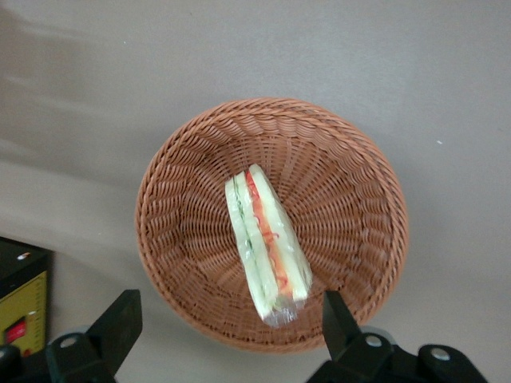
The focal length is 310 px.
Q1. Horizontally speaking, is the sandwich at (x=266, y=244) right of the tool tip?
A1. yes

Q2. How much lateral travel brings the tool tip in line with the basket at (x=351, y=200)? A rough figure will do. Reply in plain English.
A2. Maybe 12 centimeters to the right.

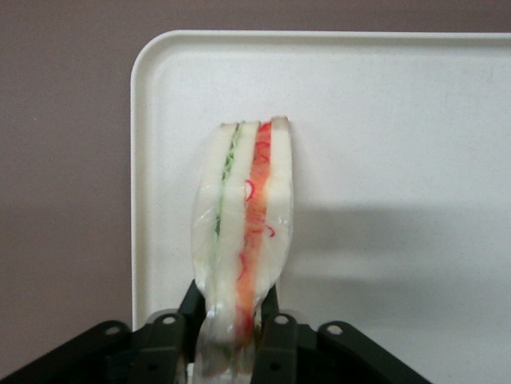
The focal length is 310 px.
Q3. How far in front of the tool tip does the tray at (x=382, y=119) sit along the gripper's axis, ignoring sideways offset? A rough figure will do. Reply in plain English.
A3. Something like 6 centimeters.

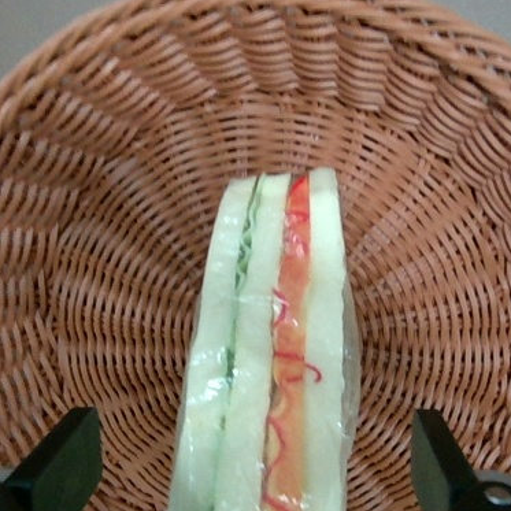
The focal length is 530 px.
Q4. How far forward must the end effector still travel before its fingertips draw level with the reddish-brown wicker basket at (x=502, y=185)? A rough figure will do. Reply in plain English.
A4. 6 centimeters forward.

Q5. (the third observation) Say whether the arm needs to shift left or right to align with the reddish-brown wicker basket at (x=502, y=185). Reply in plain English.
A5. Confirmed: right.

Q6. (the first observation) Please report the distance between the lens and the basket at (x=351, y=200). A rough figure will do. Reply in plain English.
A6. I'd estimate 35 centimeters.

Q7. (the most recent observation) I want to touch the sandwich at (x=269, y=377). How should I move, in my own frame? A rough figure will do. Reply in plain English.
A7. 0 centimeters to the right, 1 centimeter up and 0 centimeters forward from the fingertips.

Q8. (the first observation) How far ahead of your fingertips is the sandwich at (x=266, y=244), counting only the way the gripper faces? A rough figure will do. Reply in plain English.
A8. The sandwich at (x=266, y=244) is 13 centimeters ahead.

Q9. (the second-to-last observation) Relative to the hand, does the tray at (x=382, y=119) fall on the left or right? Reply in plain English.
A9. right

